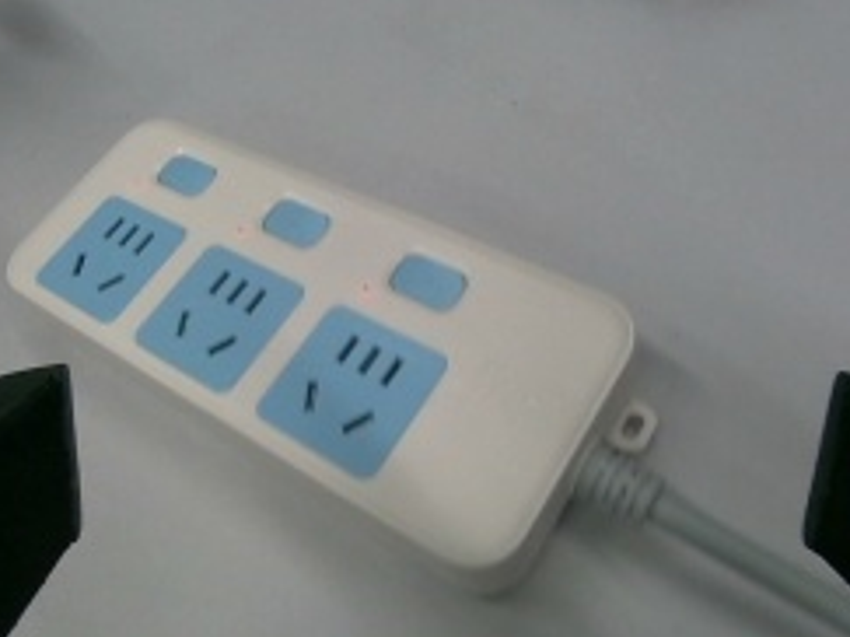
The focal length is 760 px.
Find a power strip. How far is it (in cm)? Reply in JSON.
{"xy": [407, 358], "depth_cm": 17.5}
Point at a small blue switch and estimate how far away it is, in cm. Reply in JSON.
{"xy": [187, 176], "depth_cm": 22.1}
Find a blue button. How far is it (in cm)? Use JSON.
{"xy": [428, 281], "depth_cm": 18.5}
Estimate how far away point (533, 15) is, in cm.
26.8
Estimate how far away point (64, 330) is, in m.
0.212
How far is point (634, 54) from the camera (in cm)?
24.8
